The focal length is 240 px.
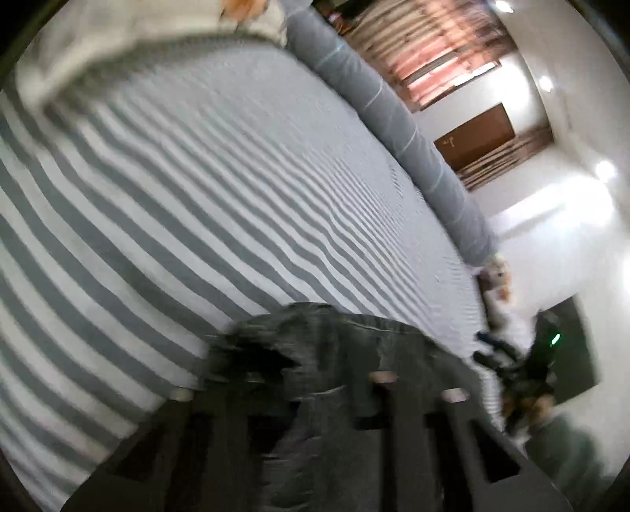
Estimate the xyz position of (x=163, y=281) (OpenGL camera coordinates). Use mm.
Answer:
(-65, -6, -89)

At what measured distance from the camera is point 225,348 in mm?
96

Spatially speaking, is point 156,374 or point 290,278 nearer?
point 156,374

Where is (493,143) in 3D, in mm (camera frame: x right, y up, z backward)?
(2598, 1807, -2481)

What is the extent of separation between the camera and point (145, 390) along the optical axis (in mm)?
65

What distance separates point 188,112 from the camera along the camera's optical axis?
0.430 feet

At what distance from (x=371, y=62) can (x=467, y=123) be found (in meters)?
1.533

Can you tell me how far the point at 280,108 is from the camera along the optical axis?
0.238 metres

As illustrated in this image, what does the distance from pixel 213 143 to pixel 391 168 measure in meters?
0.505

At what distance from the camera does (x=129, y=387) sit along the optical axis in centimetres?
6.1

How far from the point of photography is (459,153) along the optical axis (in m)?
2.767

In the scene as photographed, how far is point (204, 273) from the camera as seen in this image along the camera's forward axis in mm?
106

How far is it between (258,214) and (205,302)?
0.069m

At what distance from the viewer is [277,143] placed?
7.82 inches

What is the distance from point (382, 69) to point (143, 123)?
10.248ft

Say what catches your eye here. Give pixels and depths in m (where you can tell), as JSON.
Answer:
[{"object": "dark grey pants", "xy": [335, 347]}, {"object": "brown door", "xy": [477, 138], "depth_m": 2.508}, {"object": "long grey bolster", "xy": [393, 122], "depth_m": 0.607}, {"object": "pale pillow", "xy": [130, 35]}]

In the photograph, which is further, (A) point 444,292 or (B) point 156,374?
(A) point 444,292

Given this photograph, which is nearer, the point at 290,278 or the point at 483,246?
the point at 290,278
